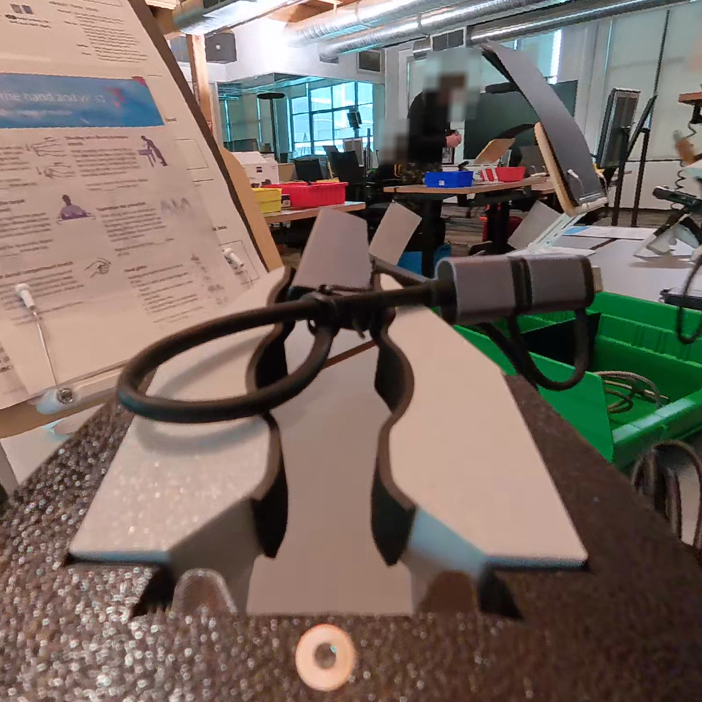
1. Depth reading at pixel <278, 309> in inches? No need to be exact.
About 4 inches.
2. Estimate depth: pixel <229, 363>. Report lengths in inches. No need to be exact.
About 4 inches.
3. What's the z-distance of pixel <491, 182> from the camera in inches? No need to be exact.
About 148 inches.
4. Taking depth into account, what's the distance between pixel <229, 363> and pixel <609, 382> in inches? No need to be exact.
About 22 inches.
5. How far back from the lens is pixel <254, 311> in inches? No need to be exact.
About 4 inches.
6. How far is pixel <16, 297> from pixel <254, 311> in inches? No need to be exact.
About 13 inches.
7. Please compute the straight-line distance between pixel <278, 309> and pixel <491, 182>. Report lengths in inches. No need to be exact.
About 159 inches.
